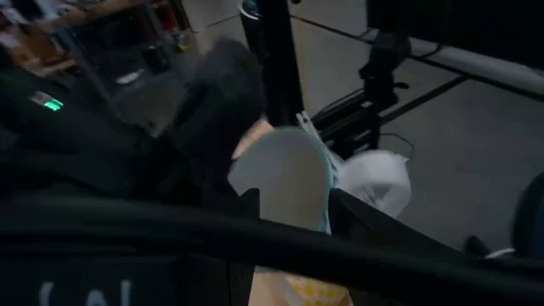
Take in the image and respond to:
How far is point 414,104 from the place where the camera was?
200.9cm

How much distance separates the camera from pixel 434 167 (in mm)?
1560

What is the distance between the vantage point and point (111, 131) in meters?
0.121

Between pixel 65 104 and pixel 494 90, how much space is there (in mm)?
2496

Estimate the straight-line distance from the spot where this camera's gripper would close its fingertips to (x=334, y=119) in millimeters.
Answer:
570

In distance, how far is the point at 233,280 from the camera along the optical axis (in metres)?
0.063

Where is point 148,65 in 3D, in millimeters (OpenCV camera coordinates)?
(-1147, -824, 2492)

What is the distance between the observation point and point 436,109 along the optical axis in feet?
6.316

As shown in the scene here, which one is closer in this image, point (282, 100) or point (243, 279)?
point (243, 279)

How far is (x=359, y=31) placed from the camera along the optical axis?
121.99 inches

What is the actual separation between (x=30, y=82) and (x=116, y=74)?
2653 mm

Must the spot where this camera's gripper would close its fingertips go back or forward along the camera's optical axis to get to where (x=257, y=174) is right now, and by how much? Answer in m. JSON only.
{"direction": "forward", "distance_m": 0.071}

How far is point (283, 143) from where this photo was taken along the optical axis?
16.7 centimetres

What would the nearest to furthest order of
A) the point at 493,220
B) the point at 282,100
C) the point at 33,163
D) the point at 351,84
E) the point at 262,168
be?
1. the point at 33,163
2. the point at 262,168
3. the point at 282,100
4. the point at 493,220
5. the point at 351,84

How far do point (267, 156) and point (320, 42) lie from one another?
3428 mm

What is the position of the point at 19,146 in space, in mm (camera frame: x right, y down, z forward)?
(-94, -3, 100)

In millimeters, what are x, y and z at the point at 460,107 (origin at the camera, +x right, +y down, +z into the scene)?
(1285, -331, 1882)

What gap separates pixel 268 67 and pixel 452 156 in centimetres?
154.3

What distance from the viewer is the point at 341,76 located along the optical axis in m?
2.573

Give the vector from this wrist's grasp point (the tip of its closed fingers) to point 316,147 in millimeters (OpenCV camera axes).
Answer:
(13, -23, 43)

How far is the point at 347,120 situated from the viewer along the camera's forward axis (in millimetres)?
640

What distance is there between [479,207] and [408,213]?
12.57 inches

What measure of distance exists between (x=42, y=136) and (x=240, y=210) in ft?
0.278

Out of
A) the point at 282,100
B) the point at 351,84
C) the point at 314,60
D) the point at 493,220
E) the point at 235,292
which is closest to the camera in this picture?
the point at 235,292

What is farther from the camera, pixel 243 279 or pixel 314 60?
pixel 314 60

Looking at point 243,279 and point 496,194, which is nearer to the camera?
point 243,279

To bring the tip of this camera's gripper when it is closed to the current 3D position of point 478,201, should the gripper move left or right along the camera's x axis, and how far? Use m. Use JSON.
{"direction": "right", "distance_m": 0.990}
